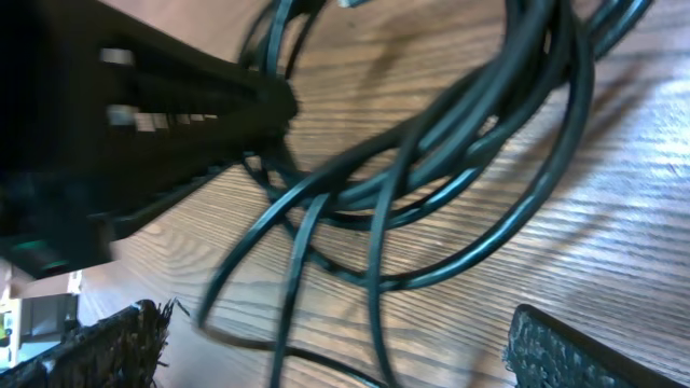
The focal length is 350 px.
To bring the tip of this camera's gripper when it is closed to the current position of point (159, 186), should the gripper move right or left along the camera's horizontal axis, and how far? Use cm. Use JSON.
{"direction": "left", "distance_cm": 5.5}

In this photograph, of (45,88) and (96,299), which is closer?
(45,88)

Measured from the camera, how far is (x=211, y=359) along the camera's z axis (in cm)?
33.1

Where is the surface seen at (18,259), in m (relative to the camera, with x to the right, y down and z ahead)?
(-0.099, 0.021, 0.107)

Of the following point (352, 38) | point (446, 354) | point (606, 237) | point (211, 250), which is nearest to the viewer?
point (606, 237)

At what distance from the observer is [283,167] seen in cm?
12.5

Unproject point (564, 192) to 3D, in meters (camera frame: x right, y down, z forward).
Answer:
(0.089, 0.000, 0.139)

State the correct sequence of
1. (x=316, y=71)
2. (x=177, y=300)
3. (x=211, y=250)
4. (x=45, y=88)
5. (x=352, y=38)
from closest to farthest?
(x=45, y=88)
(x=352, y=38)
(x=316, y=71)
(x=211, y=250)
(x=177, y=300)

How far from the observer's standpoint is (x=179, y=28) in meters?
0.421

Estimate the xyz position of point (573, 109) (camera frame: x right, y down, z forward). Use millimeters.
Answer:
(53, -19, 79)

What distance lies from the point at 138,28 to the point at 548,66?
117mm

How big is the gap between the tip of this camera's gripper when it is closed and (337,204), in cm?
3.2

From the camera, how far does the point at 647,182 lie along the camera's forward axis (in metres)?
0.121

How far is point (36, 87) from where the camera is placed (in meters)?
0.084

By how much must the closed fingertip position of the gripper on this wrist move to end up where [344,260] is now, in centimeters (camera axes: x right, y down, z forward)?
(0.2, 0.7, 12.4)

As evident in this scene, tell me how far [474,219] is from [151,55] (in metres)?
0.145

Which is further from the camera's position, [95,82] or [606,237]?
[606,237]

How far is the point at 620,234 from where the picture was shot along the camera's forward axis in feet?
0.412

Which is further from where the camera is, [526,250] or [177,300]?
[177,300]

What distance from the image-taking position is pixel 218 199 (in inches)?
13.13

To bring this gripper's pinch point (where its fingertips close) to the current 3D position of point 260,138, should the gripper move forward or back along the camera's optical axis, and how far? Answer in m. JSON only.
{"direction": "forward", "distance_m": 0.034}

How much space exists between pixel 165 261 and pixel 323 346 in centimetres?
27.9

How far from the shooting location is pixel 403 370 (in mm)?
185

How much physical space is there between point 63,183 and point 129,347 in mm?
42

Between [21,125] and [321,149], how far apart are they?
0.168 m

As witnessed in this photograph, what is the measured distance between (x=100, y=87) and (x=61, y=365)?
0.226ft

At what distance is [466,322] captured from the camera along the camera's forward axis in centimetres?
16.3
